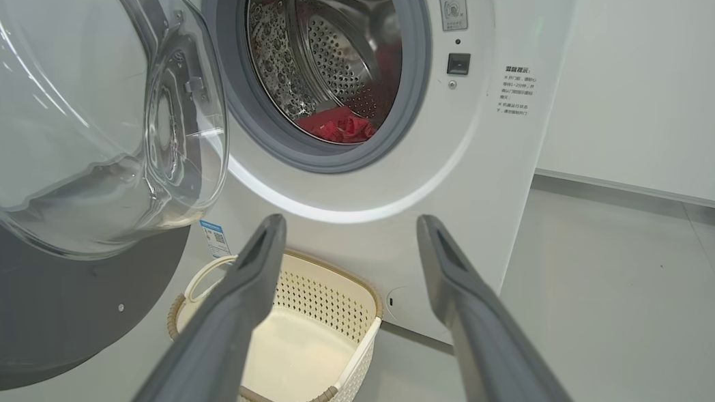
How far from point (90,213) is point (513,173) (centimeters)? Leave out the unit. 38.0
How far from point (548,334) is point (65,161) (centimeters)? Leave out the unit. 68.6
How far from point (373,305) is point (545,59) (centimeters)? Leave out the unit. 35.1
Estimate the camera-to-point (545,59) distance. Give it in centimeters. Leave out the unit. 30.4
